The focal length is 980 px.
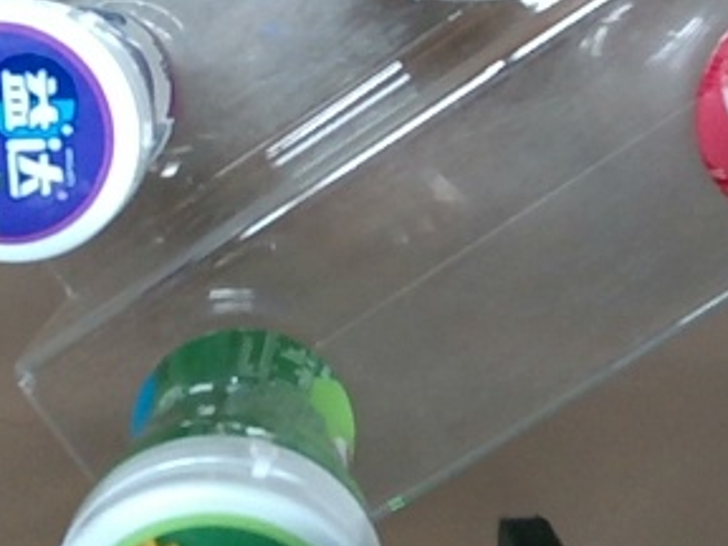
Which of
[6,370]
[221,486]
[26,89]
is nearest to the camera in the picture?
[221,486]

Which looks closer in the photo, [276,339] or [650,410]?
[276,339]

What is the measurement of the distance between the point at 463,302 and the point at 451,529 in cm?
20.2

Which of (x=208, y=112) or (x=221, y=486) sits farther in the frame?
(x=208, y=112)

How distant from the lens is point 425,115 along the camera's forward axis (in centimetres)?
21.8

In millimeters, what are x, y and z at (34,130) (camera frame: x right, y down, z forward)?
(-66, -29, 189)

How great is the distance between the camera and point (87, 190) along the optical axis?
0.633 feet

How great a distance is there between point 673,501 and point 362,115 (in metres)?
0.222

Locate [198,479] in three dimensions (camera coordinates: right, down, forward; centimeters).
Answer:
(-2.5, 3.1, 14.8)

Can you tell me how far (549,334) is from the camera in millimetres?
232

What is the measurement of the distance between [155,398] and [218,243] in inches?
1.54

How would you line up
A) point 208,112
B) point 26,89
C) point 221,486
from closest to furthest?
point 221,486 < point 26,89 < point 208,112

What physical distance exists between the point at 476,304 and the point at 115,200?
0.285 feet

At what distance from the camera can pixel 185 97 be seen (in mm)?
312

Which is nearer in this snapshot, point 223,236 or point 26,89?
point 26,89

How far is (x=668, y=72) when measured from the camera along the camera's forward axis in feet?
0.708

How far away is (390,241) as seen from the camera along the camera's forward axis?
226 mm

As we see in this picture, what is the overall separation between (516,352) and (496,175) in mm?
42

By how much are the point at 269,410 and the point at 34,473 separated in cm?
24.8

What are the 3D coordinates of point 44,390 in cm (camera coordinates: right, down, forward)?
(-7.5, 2.7, 22.5)

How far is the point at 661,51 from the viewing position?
215 mm

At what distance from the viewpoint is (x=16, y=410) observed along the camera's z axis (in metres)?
0.383

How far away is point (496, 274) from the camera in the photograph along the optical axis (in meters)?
0.228
